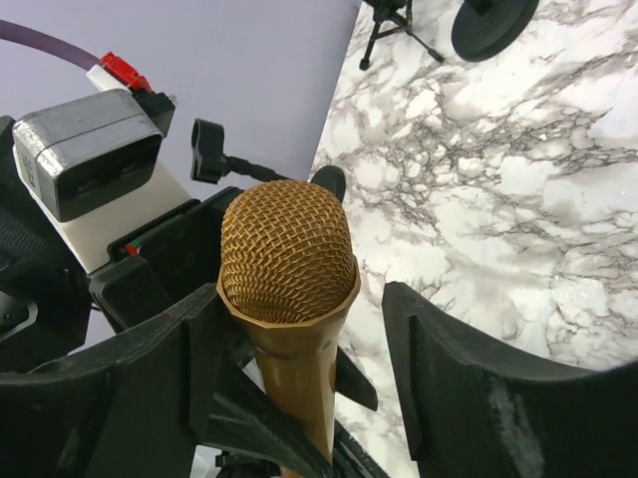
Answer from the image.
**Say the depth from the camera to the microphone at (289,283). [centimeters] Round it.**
12 cm.

